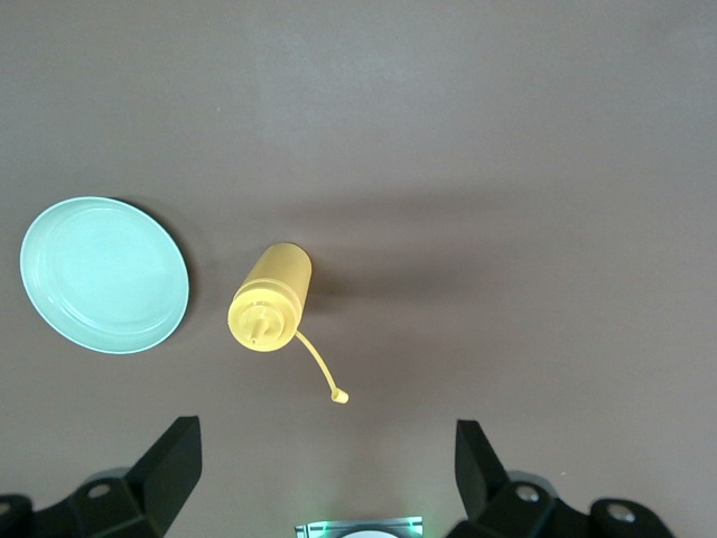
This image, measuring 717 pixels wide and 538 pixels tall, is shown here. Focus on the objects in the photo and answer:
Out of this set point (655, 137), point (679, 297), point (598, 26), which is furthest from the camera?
point (679, 297)

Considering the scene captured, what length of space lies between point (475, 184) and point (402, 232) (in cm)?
10.2

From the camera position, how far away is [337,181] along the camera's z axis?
0.504m

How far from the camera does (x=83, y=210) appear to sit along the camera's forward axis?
501 millimetres

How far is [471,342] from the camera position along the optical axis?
1.868 ft

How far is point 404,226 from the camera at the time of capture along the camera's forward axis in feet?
1.711

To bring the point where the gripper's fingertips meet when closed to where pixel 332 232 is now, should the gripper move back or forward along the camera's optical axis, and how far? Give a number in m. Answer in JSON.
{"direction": "forward", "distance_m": 0.360}

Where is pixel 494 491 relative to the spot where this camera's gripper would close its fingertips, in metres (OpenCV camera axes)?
(0.045, -0.003, -0.052)

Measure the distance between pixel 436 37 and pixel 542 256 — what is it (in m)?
0.282

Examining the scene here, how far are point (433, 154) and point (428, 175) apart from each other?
24mm

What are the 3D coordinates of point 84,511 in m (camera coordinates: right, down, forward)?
(-0.063, 0.055, 0.098)

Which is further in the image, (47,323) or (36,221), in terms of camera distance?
(47,323)

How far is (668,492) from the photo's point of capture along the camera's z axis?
650 mm

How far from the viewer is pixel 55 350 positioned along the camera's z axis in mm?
571

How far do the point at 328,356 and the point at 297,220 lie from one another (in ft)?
0.613

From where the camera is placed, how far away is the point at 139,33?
0.456 metres

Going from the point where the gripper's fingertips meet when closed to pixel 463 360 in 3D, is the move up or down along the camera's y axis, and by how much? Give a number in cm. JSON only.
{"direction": "down", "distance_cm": 5.9}

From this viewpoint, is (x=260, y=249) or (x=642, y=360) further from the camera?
(x=642, y=360)

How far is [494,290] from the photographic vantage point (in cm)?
54.7

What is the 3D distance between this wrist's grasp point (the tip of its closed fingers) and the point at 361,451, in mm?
502

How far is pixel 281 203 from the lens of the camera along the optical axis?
1.682 feet

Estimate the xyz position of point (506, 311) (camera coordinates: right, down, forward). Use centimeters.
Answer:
(18.7, 5.1, 55.6)

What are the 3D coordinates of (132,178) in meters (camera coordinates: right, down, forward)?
(-0.267, -0.108, 0.503)

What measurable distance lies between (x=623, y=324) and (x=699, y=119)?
0.257 meters

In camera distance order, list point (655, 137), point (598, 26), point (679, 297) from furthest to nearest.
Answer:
point (679, 297), point (655, 137), point (598, 26)

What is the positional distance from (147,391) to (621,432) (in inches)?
26.41

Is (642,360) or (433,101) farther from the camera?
(642,360)
